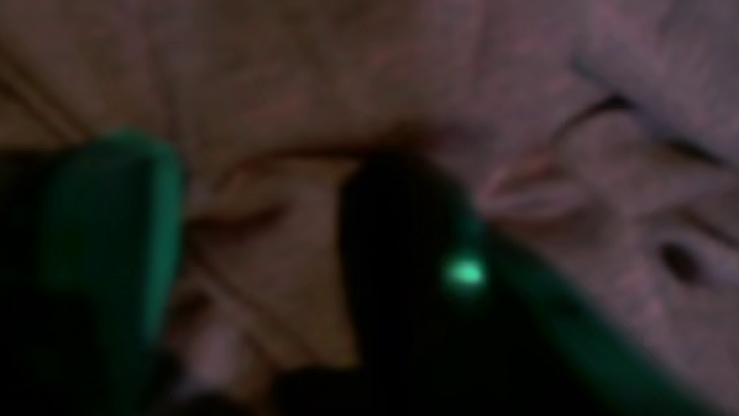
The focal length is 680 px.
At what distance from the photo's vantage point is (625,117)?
0.145m

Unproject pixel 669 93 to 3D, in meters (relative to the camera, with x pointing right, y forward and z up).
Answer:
(0.056, 0.144, 0.022)

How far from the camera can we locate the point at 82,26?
0.334ft

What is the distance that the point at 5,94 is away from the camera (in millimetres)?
99

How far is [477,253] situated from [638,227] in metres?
0.068

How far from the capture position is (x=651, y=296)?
0.147m

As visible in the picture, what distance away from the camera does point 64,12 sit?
0.101 m

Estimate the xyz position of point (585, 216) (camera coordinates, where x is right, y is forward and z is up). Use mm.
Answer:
(41, 141, -2)

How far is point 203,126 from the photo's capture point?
0.111 metres

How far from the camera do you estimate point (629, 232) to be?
0.145m

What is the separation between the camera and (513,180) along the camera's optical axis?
0.135 metres

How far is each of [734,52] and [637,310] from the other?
2.17 inches

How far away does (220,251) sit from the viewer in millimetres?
108

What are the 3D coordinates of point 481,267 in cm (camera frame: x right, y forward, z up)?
(1.3, 8.8, -0.8)
